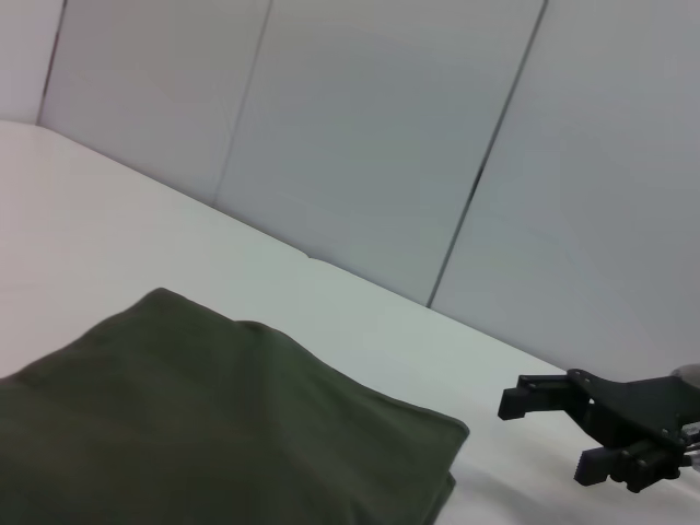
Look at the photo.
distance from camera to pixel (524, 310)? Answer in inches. It's 33 inches away.
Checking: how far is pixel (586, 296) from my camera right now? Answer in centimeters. It's roughly 80 centimeters from the lens.
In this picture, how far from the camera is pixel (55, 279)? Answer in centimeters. It's 55 centimeters away.
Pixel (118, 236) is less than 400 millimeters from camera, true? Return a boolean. false
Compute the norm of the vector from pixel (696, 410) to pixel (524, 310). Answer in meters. They're about 0.40 meters apart.
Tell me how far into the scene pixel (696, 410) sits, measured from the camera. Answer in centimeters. The camera is 44 centimeters from pixel (696, 410).
